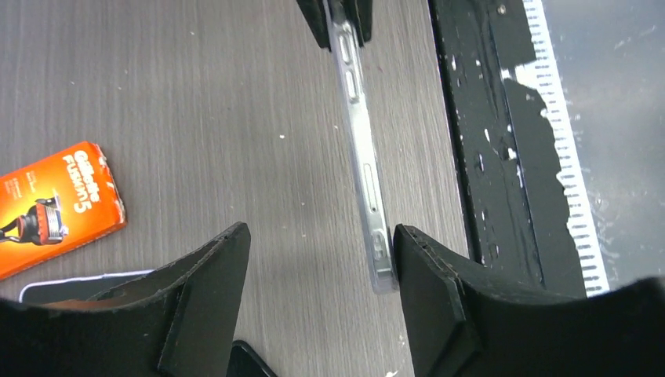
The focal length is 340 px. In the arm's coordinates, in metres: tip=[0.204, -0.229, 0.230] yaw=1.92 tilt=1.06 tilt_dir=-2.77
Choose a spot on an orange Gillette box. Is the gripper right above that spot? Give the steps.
Orange Gillette box: at (55, 204)
Where the gripper would land: (336, 244)
Offset right in the image ≈ -0.297 m
Offset up in the image ≈ 0.040 m
Image right, in the arm's axes = (cos(yaw), sin(yaw)) = (cos(1.92), sin(1.92)) = (-0.342, 0.940)
Image up, in the arm's axes = (-sin(yaw), cos(yaw)) = (-0.940, -0.342)
Move = offset right × image right + offset up × image up = -0.297 × (-0.342, 0.940) + 0.040 × (-0.940, -0.342) = (0.064, -0.293) m
Goal = tip + move = (0.204, -0.229) + (0.064, -0.293) = (0.268, -0.522) m
Length of the move = √(0.064² + (-0.293)²) = 0.300 m
Lined up (within 0.02 m)? 0.300 ≥ 0.02, so no
